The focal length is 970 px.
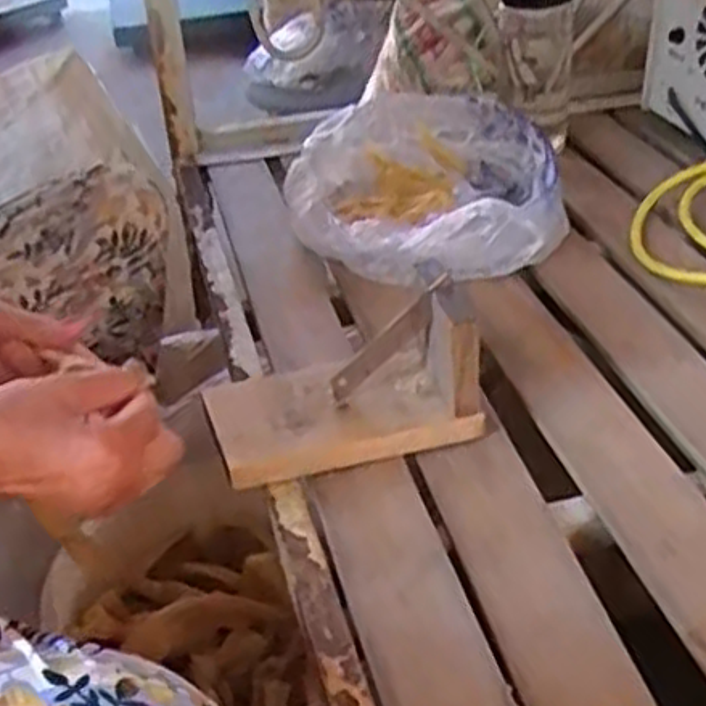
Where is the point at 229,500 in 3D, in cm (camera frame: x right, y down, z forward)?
(-9.6, 11.5, 74.7)

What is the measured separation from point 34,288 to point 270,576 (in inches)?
10.85

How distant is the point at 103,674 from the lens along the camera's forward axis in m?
0.366

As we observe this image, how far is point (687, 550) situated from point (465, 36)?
72.1cm

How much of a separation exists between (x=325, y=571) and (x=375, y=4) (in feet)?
4.799

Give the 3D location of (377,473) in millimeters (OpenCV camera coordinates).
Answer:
(14, 72, 572)

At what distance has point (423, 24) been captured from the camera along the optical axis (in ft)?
3.558

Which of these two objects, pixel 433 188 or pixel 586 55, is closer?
pixel 433 188

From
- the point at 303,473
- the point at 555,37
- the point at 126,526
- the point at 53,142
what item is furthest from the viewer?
the point at 53,142

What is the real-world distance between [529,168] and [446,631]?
522mm

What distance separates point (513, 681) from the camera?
44.4 cm

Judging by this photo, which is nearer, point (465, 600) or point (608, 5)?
point (465, 600)

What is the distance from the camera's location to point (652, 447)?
591 mm

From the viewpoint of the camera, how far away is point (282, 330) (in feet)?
2.611

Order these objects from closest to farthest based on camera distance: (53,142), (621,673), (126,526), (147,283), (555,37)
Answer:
(621,673) → (126,526) → (147,283) → (555,37) → (53,142)

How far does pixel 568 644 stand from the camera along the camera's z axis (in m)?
0.462

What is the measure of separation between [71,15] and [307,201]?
6.560 feet

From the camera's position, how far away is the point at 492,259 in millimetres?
735

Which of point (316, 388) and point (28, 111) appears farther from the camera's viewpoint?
point (28, 111)

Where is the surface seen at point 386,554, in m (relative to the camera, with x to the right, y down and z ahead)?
(0.018, 0.108, 0.516)

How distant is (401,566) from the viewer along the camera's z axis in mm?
507

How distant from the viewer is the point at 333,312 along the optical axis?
2.513ft

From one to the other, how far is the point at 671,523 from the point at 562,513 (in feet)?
0.197
